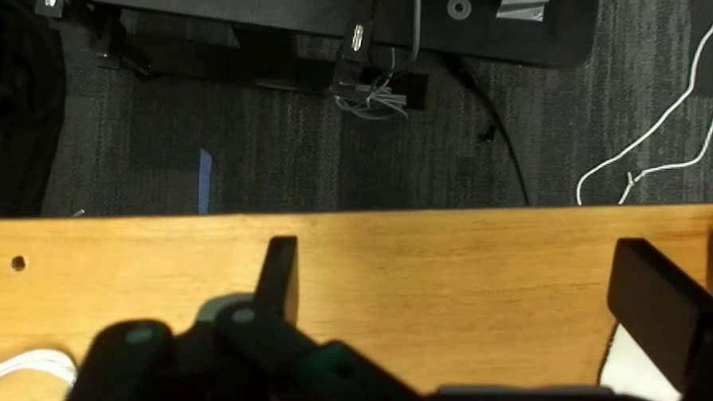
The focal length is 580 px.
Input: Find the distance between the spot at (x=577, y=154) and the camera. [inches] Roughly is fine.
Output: 55 inches
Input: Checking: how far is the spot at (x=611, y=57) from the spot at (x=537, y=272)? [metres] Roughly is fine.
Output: 1.18 metres
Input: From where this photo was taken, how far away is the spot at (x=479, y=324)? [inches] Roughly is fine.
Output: 15 inches
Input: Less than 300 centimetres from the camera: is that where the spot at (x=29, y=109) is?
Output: yes
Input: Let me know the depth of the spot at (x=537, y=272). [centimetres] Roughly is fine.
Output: 37 centimetres
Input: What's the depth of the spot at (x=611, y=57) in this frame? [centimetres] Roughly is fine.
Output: 138 centimetres
